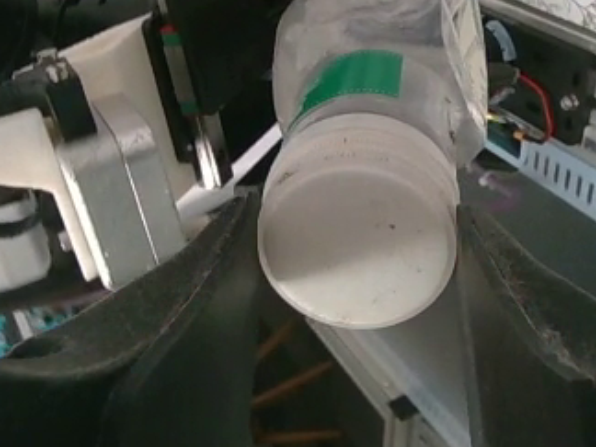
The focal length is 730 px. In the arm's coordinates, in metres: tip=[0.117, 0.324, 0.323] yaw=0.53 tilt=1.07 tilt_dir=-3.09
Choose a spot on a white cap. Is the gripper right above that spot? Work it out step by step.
White cap: at (355, 232)
Spot straight below the gripper: right of the image
Error right in the image ≈ 0.012 m, after correcting for the viewing angle (in raw pixels, the point is left of the landing spot)
Error up in the image ≈ 0.006 m
Image right, in the arm's axes = (cos(yaw), sin(yaw)) = (cos(0.53), sin(0.53)) = (0.863, 0.506)
Image up, in the arm's axes = (-sin(yaw), cos(yaw)) = (-0.506, 0.863)
Move = error right × image right + error up × image up = 0.012 × (0.863, 0.506) + 0.006 × (-0.506, 0.863) = (0.007, 0.011) m
Goal = tip + move = (0.117, 0.324) + (0.007, 0.011) = (0.124, 0.335) m
Length of the move = √(0.007² + 0.011²) = 0.013 m
Lined up (within 0.02 m)? 0.013 < 0.02, so yes
